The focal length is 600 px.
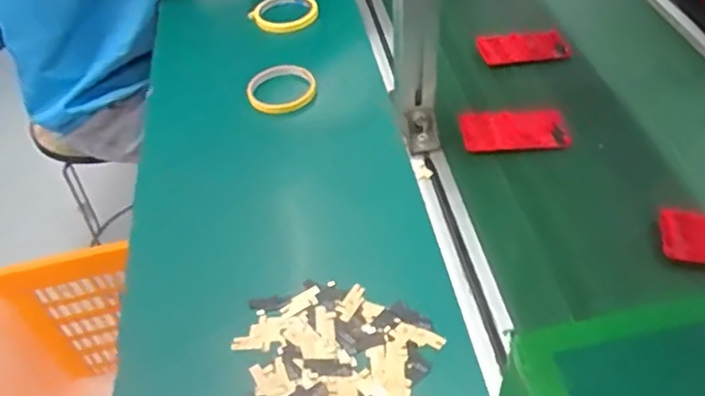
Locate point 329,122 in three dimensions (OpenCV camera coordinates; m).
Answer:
(-0.032, -0.107, 0.842)

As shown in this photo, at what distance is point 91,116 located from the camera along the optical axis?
1.04 metres

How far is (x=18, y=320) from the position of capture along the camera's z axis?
1089 millimetres

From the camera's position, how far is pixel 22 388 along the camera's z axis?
116.8 centimetres

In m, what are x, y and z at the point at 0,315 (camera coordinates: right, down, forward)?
(-0.601, 0.202, 1.063)

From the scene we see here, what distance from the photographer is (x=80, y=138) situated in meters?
1.09

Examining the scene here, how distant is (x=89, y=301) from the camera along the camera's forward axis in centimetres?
112.6

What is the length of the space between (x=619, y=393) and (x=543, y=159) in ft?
1.13

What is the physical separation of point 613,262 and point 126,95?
2.628 feet

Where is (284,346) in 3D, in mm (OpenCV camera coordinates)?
(-58, 128, 520)

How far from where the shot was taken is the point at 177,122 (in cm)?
76.4

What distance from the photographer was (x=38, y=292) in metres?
1.05

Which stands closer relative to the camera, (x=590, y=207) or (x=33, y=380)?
(x=590, y=207)

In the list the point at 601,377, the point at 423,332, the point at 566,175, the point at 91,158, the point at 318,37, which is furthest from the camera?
the point at 91,158

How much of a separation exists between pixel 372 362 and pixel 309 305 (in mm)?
81

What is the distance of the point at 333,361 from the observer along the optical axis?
1.648 feet

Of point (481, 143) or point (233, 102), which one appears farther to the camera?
point (233, 102)

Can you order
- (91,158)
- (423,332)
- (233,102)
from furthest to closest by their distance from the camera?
(91,158) > (233,102) > (423,332)

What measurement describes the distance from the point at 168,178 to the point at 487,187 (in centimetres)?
40.3

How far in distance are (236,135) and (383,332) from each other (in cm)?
38.6

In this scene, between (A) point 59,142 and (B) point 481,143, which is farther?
(A) point 59,142

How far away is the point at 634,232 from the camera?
65.0 cm

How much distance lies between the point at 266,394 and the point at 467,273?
209 mm
